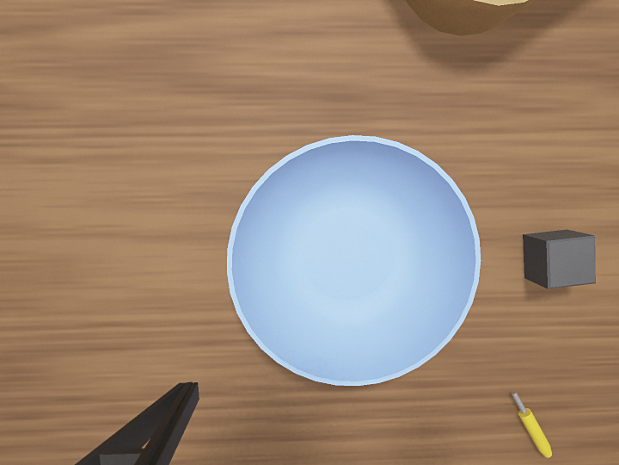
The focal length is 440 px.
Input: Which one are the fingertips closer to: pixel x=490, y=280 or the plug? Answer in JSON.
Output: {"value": "pixel x=490, y=280"}
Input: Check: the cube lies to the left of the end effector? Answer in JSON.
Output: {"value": false}
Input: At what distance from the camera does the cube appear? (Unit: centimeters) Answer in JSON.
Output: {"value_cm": 27.9}
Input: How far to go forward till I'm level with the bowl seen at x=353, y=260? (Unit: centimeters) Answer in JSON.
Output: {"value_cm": 19.8}
